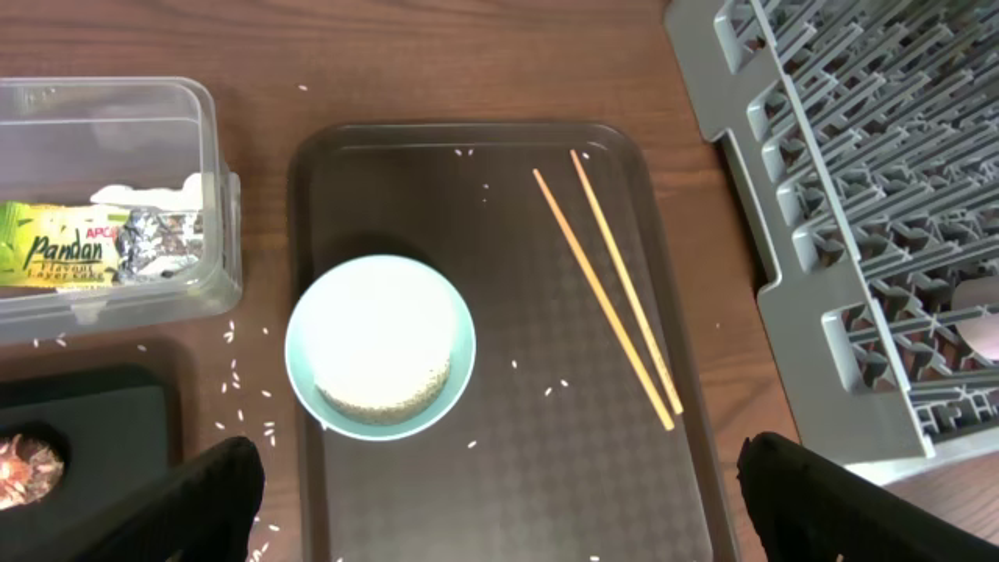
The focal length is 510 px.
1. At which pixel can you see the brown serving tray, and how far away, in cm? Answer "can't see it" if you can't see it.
(500, 172), 43.2 centimetres
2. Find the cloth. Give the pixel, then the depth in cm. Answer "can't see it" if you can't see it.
can't see it
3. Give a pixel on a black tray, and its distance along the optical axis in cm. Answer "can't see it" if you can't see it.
(95, 422), 31.8 centimetres
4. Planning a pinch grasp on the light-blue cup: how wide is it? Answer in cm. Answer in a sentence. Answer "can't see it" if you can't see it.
The estimated width of the light-blue cup is 12.0 centimetres.
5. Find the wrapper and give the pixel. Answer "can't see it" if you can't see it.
(86, 247)
